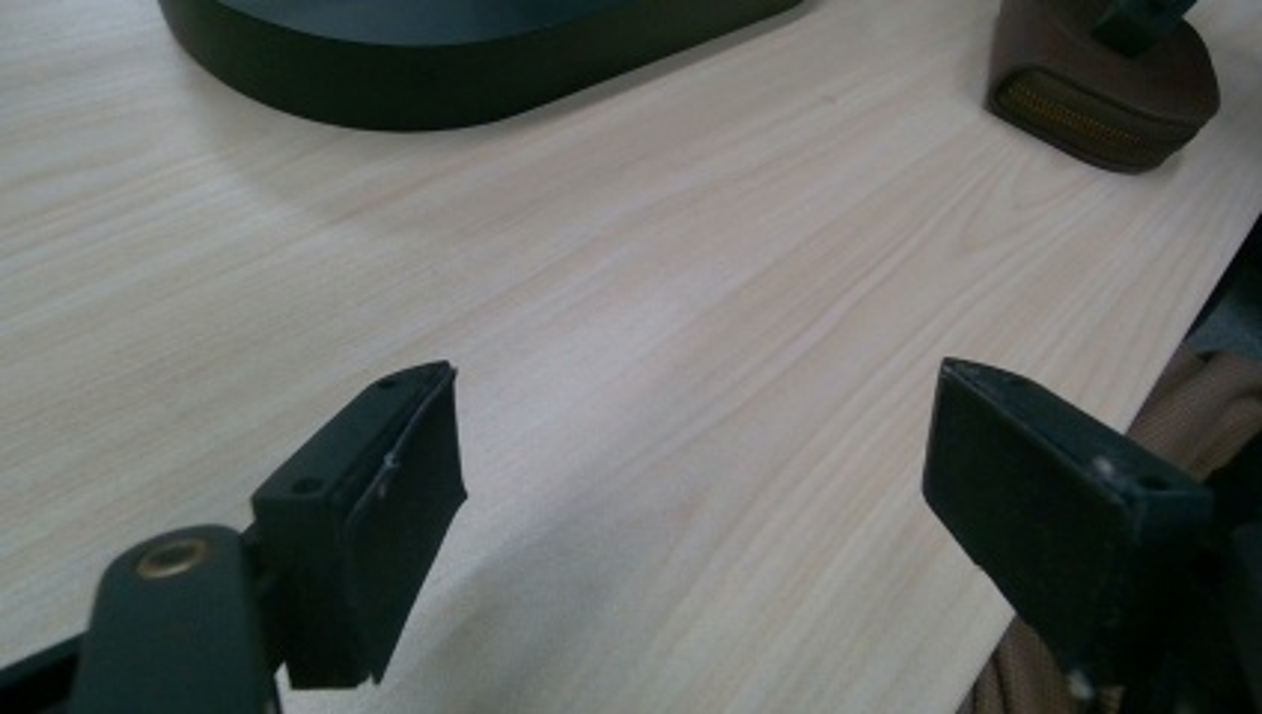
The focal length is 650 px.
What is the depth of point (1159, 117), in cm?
24.9
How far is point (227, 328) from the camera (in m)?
0.154
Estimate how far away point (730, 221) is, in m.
0.206
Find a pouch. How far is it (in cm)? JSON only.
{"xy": [1105, 78], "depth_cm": 25.3}
